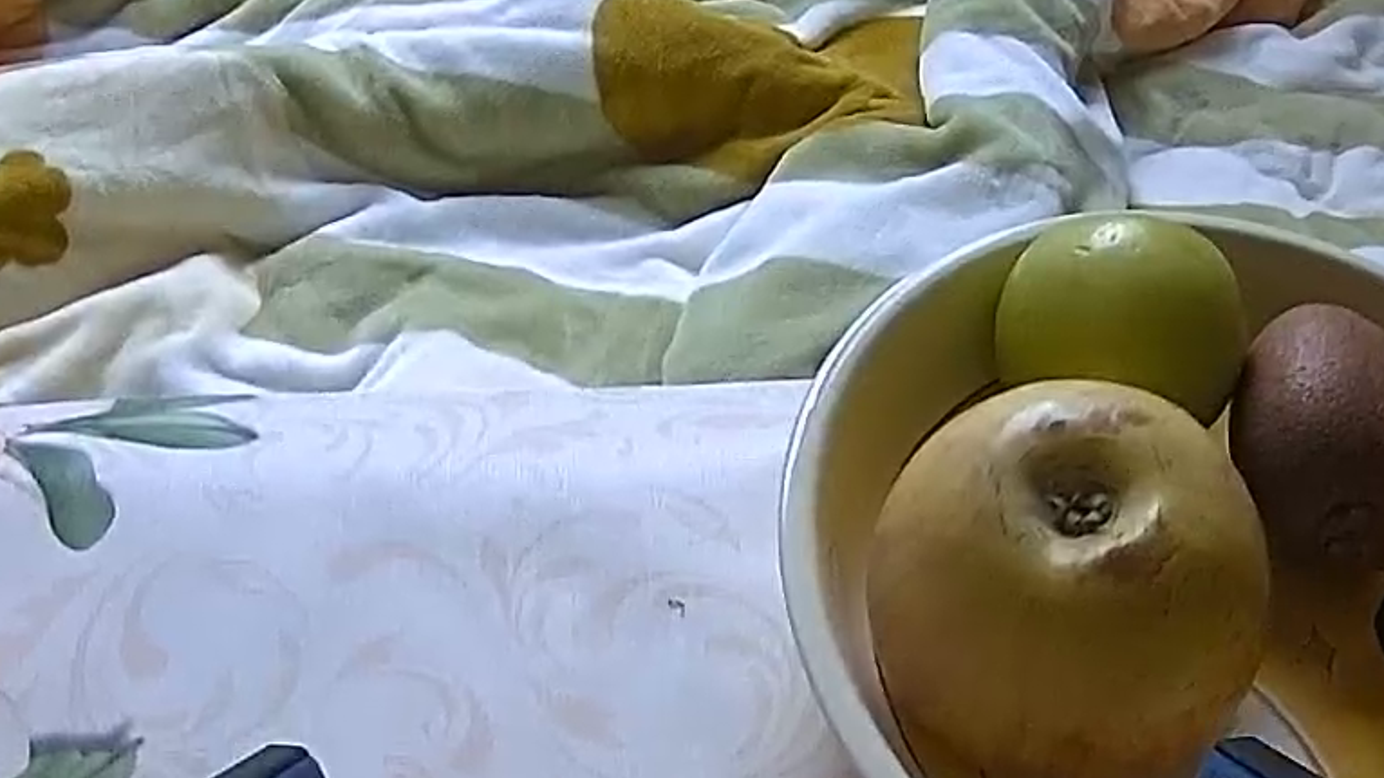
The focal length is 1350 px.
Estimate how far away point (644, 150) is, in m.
0.643
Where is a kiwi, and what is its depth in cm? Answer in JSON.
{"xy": [1334, 423], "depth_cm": 25.2}
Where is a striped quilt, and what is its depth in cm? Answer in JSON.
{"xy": [450, 24], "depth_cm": 65.8}
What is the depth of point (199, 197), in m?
0.591
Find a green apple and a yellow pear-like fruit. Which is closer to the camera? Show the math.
Green apple: pixel (1133, 302), depth ≈ 26.1 cm
Yellow pear-like fruit: pixel (1063, 555), depth ≈ 20.5 cm
Depths: 20.5 < 26.1
Closer to the camera: yellow pear-like fruit
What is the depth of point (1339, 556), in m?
0.257
